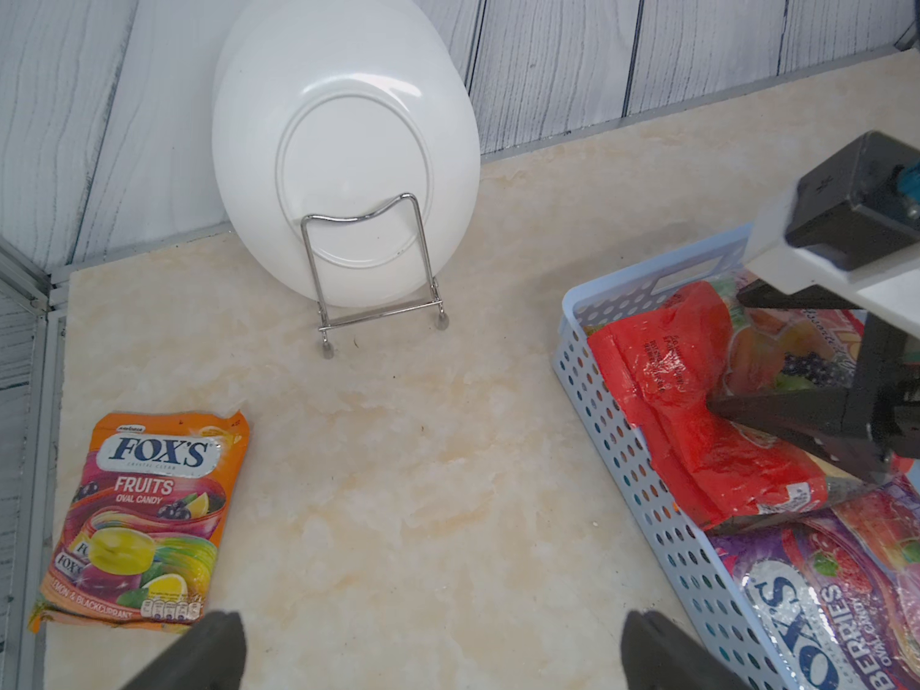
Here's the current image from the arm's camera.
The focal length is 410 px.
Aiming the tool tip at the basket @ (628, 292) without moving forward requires 6.6 in to the right and 0.2 in up.
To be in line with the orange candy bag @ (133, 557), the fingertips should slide 8.2 in to the left.
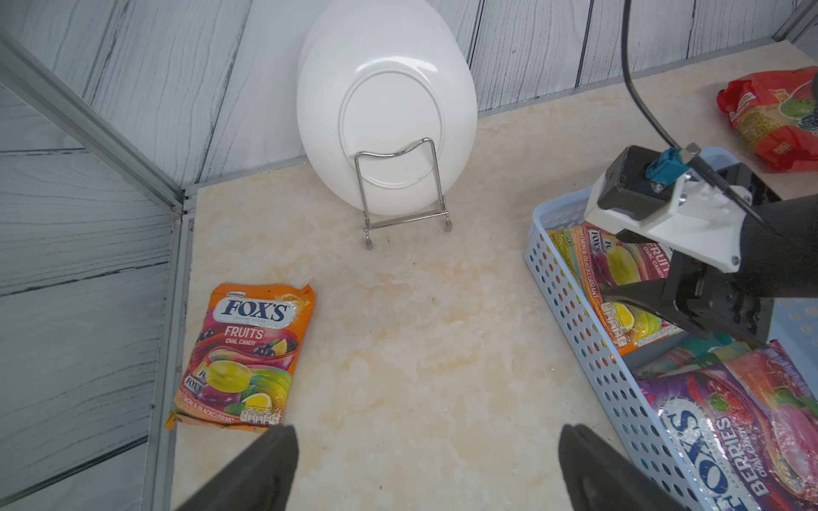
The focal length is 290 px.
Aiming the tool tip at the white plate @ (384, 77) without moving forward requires 1.3 in to the left and 4.7 in up.
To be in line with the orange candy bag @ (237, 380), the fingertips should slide 7.7 in to the left.
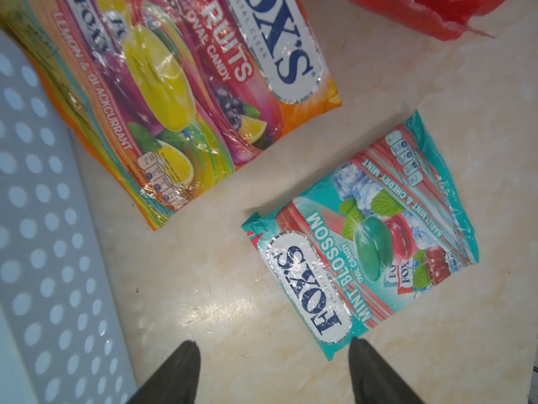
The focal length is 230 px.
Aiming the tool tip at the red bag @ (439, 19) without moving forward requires 3.6 in to the right and 4.8 in up.
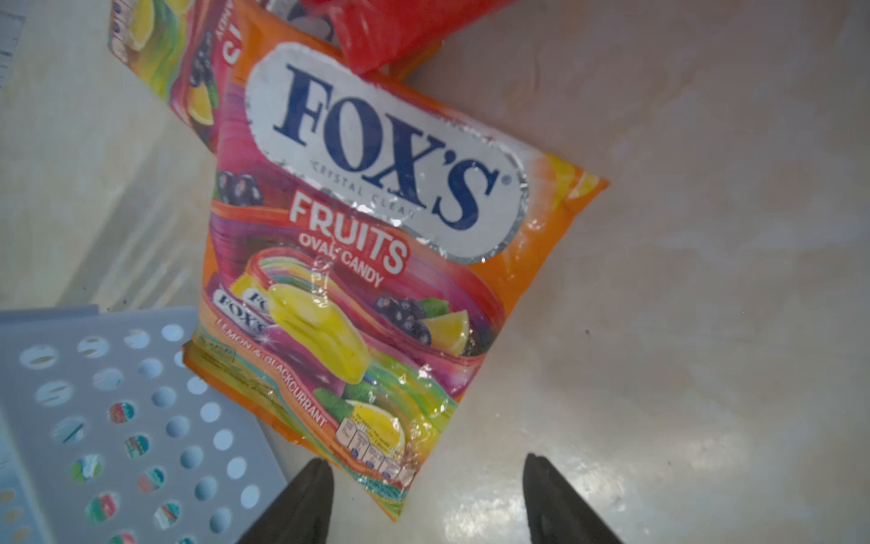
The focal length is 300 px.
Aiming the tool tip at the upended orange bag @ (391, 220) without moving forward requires 0.5 in to the left and 2.5 in up.
